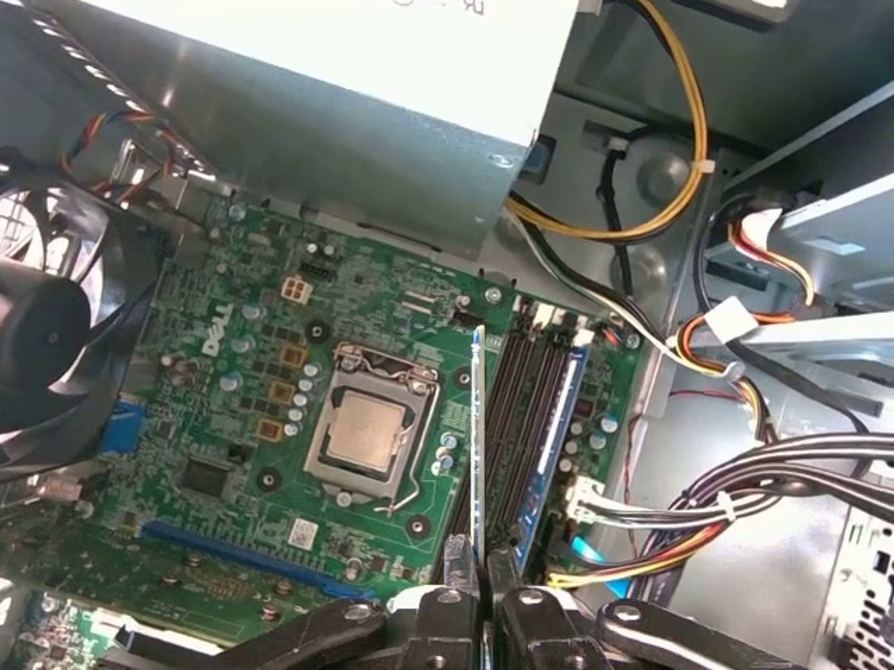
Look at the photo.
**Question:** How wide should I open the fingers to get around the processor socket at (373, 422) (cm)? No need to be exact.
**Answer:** 5 cm

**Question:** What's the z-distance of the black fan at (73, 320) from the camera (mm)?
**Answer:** 177 mm

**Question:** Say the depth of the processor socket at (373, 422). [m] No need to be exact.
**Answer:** 0.26 m

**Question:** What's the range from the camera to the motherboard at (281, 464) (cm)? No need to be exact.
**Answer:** 27 cm

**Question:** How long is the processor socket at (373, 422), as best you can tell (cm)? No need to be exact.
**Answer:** 7 cm

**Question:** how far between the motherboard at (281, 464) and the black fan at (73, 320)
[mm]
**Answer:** 118 mm

